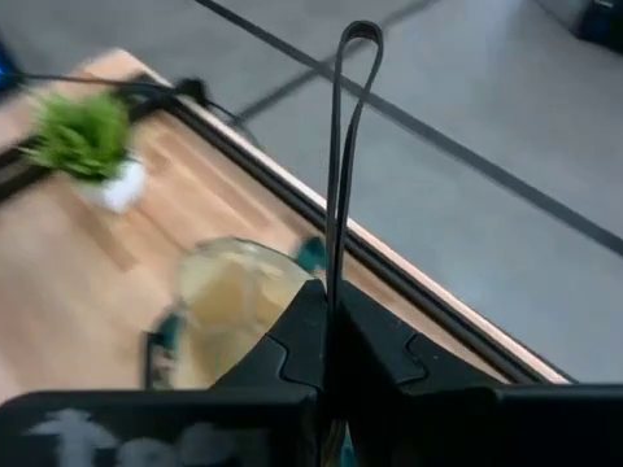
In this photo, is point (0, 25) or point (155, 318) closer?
point (155, 318)

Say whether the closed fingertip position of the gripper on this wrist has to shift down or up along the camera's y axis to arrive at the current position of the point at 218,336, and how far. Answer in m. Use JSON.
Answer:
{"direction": "down", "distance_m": 0.062}

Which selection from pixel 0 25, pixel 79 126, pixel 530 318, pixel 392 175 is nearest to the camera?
pixel 79 126

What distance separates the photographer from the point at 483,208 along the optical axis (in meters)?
1.66

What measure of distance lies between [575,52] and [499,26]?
0.41 m

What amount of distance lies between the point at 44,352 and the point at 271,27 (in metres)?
2.17

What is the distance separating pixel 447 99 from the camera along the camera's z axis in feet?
6.52

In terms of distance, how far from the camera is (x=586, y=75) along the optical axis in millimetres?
2123

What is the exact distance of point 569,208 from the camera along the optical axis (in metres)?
1.68

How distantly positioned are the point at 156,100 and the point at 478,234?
1.31m

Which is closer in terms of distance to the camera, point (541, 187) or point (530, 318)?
point (530, 318)

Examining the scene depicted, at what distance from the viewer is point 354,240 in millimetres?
513

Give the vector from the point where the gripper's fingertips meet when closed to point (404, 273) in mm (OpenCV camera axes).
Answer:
(100, 27, 381)

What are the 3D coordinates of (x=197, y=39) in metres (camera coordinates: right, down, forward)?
(-0.586, -1.001, 2.144)

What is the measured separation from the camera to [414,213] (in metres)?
1.63

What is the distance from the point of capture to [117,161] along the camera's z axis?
0.46m

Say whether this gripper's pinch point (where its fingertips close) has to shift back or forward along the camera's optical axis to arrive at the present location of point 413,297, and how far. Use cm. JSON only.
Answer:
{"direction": "forward", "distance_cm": 37.0}

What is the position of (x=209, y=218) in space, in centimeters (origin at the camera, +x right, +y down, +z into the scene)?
(-13.0, -1.9, 53.6)

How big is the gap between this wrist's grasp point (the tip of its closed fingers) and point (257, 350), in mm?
43

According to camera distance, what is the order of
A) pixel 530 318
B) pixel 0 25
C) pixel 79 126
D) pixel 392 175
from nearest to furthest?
pixel 79 126 → pixel 530 318 → pixel 392 175 → pixel 0 25

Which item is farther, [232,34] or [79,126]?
[232,34]

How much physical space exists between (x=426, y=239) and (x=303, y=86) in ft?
3.08

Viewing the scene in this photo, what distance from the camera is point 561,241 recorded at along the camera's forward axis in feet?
5.23

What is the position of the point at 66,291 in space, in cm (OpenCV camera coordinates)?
(-28.2, 6.7, 47.3)

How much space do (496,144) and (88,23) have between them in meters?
2.15

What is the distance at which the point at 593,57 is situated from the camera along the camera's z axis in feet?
7.25

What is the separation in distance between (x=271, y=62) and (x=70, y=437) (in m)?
2.21
